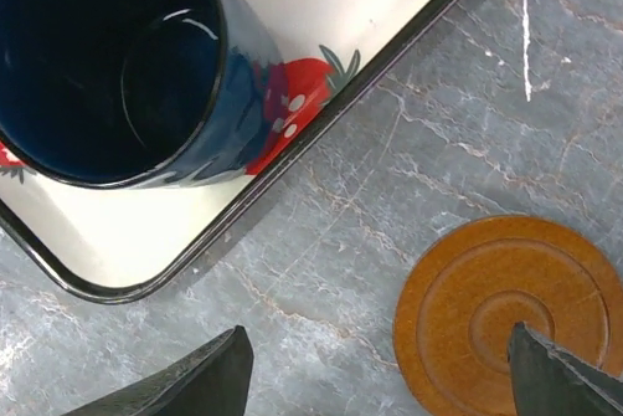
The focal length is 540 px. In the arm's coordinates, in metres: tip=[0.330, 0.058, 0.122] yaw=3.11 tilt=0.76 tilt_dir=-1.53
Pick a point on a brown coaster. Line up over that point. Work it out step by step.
Brown coaster: at (513, 271)
Where the gripper would land: (397, 283)
Offset right in the picture ≈ 0.054 m
Offset up in the picture ≈ 0.008 m
Picture right, in the arm's axes = (cos(yaw), sin(yaw)) = (cos(3.11), sin(3.11)) = (-1.000, 0.032)
Picture up, in the arm's axes = (-sin(yaw), cos(yaw)) = (-0.032, -1.000)
Move = offset right × picture right + offset up × picture up = 0.054 × (-1.000, 0.032) + 0.008 × (-0.032, -1.000) = (-0.054, -0.006) m
Target = tip + move = (0.330, 0.058) + (-0.054, -0.006) = (0.276, 0.052) m
Distance to move = √((-0.054)² + (-0.006)²) = 0.054 m
Lined up to begin with (within 0.02 m)? 0.054 ≥ 0.02, so no
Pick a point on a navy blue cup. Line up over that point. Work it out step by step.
Navy blue cup: at (118, 72)
Where the gripper would land: (397, 283)
Offset right in the picture ≈ -0.127 m
Offset up in the picture ≈ 0.097 m
Picture right, in the arm's axes = (cos(yaw), sin(yaw)) = (cos(3.11), sin(3.11)) = (-1.000, 0.032)
Picture up, in the arm's axes = (-sin(yaw), cos(yaw)) = (-0.032, -1.000)
Move = offset right × picture right + offset up × picture up = -0.127 × (-1.000, 0.032) + 0.097 × (-0.032, -1.000) = (0.124, -0.101) m
Target = tip + move = (0.330, 0.058) + (0.124, -0.101) = (0.454, -0.043) m
Distance to move = √(0.124² + (-0.101)²) = 0.160 m
Lined up to begin with (within 0.02 m)? 0.160 ≥ 0.02, so no
